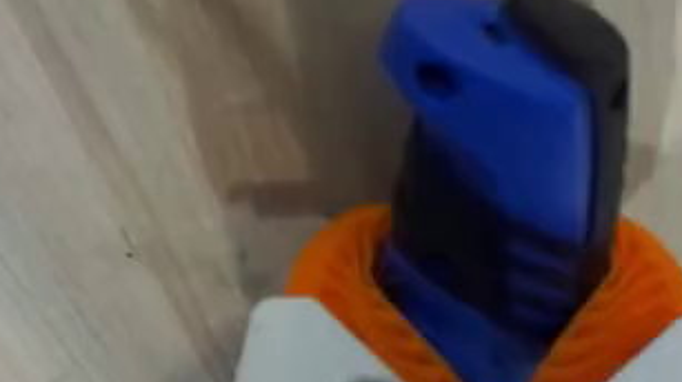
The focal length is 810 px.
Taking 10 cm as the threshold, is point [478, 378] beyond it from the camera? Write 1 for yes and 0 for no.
1
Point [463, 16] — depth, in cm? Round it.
15 cm
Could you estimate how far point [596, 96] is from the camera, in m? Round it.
0.14 m
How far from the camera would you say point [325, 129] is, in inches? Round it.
8 in
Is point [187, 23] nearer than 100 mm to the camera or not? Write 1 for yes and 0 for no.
0
